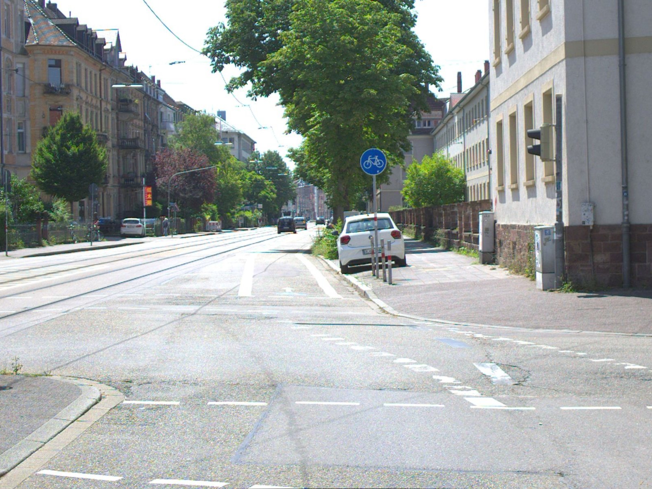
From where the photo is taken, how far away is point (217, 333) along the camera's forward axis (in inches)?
701

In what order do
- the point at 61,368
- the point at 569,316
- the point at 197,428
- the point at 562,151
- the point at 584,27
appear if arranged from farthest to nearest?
1. the point at 562,151
2. the point at 584,27
3. the point at 569,316
4. the point at 61,368
5. the point at 197,428

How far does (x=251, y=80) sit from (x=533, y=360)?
170ft

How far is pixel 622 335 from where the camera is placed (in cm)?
1812

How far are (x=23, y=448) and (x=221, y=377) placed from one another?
12.6ft

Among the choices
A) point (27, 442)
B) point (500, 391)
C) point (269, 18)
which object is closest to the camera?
point (27, 442)

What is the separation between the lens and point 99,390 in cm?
1165

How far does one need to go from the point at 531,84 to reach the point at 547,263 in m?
4.53

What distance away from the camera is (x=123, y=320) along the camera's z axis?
19.7 metres

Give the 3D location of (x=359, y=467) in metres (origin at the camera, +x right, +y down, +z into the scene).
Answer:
(0.21, 1.36, 8.57)

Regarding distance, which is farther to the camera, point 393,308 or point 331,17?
point 331,17

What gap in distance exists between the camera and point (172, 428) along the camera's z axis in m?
10.1

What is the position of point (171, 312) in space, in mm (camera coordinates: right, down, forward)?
(-2386, 1043, 21652)

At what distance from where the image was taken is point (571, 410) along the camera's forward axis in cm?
1116

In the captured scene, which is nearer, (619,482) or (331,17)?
(619,482)

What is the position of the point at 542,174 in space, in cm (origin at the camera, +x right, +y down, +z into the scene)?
(444, -142, 2850)

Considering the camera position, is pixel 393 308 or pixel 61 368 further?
pixel 393 308

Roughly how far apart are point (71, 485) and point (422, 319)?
1319 centimetres

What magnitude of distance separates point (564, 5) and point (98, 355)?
12707 millimetres

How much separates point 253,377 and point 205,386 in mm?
585

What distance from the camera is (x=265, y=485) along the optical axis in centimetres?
795

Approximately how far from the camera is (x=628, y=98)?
2287 cm

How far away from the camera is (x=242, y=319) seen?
2020 centimetres
